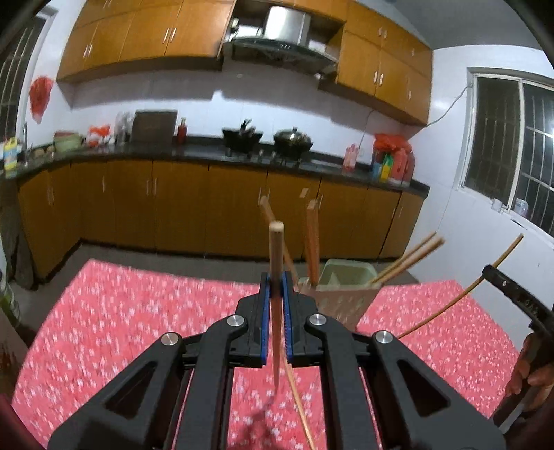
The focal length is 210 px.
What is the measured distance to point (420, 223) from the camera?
1.767m

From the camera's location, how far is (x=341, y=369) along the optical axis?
5.3 centimetres

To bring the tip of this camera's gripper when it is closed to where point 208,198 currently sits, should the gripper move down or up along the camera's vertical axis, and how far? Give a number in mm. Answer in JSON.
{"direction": "up", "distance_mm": 204}

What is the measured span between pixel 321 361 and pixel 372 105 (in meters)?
2.226

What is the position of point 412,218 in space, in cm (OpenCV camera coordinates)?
(131.9, -6.2, 178.1)

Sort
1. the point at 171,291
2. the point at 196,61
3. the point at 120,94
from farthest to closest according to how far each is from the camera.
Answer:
the point at 120,94 → the point at 196,61 → the point at 171,291

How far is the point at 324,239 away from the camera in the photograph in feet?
5.443

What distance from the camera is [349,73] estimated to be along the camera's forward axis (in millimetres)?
1321

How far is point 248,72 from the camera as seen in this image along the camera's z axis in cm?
150.3

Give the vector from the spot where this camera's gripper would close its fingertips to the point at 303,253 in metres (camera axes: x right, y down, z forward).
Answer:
(0.217, 0.195, 1.551)

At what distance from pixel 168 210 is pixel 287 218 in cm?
82.9

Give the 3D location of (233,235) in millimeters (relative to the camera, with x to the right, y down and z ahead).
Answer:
(-302, 74, 1488)

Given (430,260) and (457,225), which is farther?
(430,260)

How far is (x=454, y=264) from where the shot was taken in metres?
1.336

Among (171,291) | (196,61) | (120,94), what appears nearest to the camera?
(171,291)

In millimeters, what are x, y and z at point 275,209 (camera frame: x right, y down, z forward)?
(-9, -105, 1467)

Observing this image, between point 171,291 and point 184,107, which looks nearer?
point 171,291

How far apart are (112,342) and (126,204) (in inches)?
50.88

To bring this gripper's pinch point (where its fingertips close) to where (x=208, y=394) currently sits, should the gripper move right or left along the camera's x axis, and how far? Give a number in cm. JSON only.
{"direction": "left", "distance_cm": 1.8}

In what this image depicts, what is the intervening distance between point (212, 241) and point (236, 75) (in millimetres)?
1403

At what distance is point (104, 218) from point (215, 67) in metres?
1.464

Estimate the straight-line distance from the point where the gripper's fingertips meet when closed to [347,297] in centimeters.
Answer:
21.1

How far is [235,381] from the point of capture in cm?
24.8

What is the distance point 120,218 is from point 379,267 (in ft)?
7.351

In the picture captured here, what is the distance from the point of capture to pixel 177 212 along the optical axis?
4.360 ft

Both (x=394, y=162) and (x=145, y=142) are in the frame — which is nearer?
(x=145, y=142)

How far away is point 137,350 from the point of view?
0.241m
